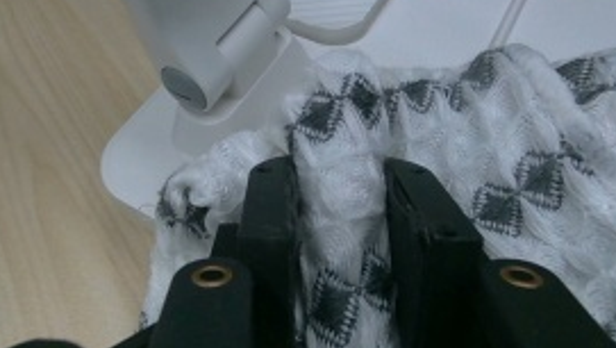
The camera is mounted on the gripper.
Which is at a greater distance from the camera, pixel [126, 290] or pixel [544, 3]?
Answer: pixel [544, 3]
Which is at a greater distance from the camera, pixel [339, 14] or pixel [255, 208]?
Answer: pixel [339, 14]
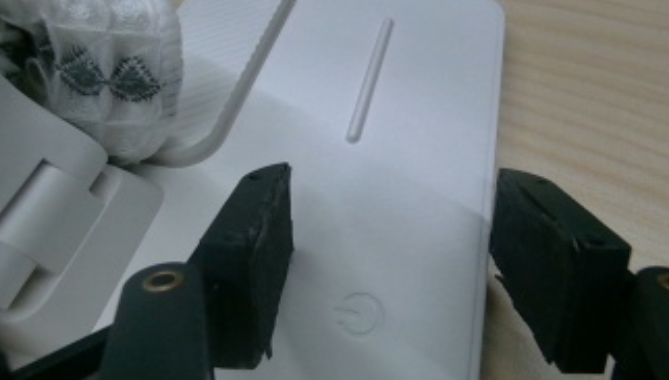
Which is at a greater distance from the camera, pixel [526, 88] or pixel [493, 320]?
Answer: pixel [526, 88]
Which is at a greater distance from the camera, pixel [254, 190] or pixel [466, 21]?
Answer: pixel [466, 21]
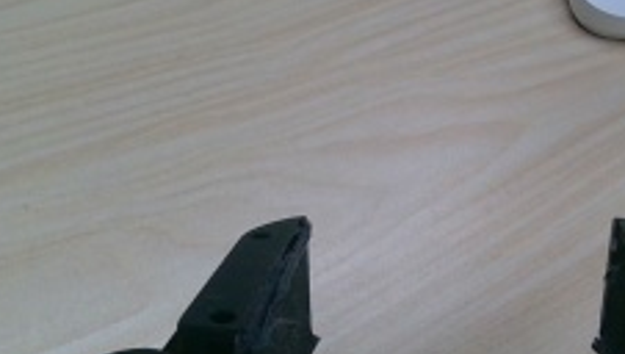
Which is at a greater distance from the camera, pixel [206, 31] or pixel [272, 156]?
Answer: pixel [206, 31]
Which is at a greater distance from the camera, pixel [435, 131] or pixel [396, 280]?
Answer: pixel [435, 131]
